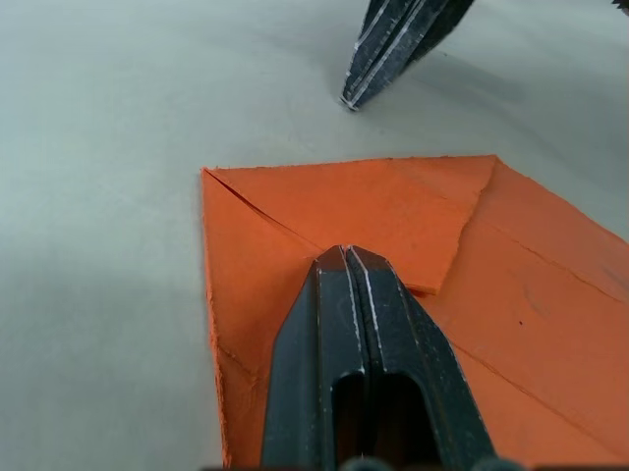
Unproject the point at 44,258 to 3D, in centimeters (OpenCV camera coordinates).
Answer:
(-6.3, 0.6, 8.8)

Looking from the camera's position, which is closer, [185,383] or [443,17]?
[185,383]

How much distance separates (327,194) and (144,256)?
0.05 meters

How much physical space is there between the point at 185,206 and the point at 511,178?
11.0 cm

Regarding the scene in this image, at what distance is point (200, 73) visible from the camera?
0.13 metres

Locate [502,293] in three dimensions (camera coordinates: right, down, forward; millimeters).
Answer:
(51, 16, 105)

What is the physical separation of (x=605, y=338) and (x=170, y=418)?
0.11m

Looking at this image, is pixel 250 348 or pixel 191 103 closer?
pixel 250 348

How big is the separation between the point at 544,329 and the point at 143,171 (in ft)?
0.39

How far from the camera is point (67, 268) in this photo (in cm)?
8.9

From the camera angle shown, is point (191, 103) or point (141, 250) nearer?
point (141, 250)

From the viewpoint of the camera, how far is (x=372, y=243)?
0.346 feet

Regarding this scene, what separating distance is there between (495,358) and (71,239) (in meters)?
0.11

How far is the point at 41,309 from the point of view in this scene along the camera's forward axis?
8.4 cm

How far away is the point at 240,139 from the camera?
0.12 m

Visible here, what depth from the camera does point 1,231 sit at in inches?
3.51

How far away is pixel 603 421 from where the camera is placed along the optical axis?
0.302ft

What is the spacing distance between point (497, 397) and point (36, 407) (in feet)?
0.32

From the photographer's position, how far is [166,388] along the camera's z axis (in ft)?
0.26

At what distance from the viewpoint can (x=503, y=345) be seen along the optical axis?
0.10 meters

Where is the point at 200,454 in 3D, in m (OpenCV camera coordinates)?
(-0.022, 0.042, 0.072)
